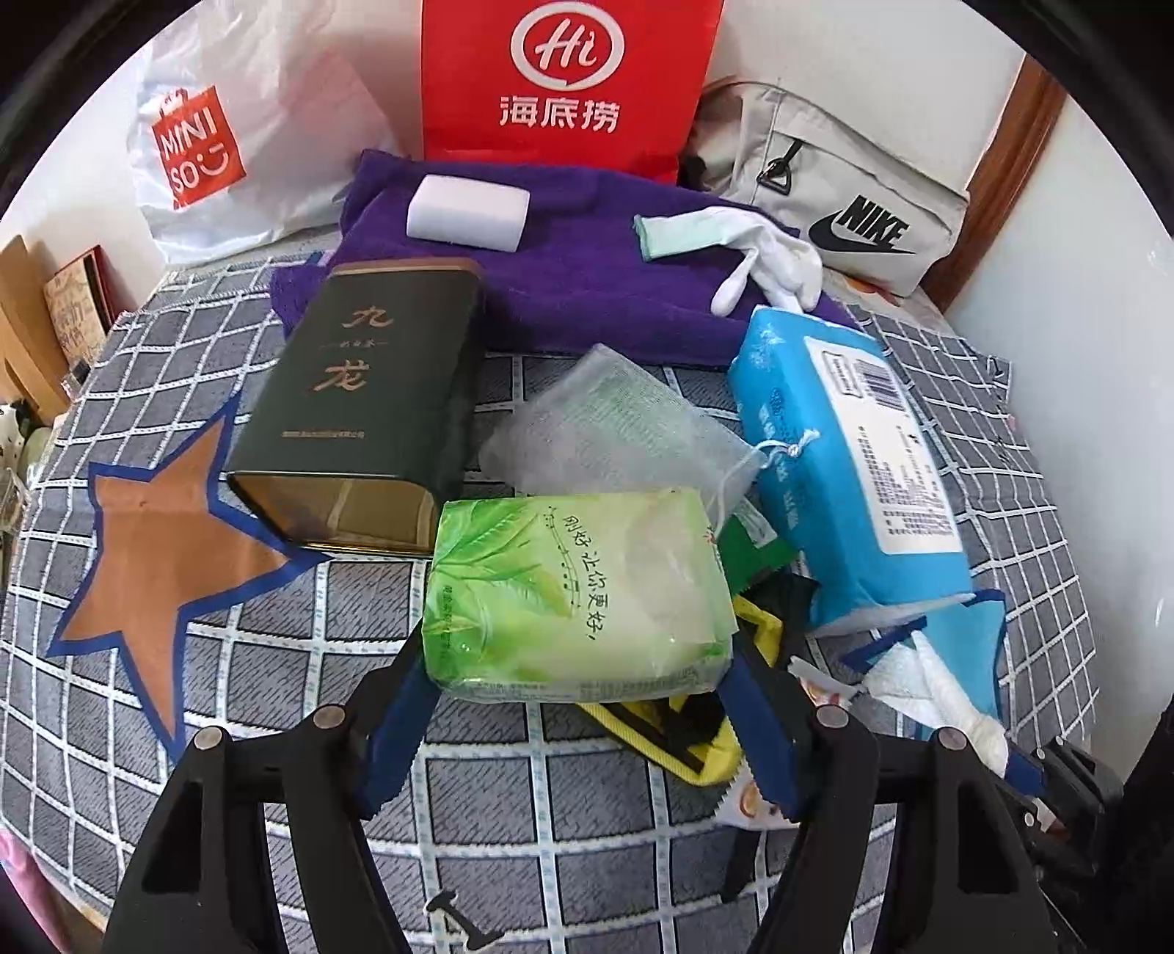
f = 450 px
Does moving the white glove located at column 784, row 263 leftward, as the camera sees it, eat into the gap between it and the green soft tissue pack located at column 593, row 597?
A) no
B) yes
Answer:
B
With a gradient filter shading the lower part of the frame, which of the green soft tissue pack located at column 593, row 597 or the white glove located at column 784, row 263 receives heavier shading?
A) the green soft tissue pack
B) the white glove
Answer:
A
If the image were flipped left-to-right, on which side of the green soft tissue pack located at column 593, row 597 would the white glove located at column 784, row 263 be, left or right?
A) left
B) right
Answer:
A
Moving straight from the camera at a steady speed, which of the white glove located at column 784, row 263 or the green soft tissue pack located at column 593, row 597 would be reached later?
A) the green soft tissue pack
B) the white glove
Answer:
B
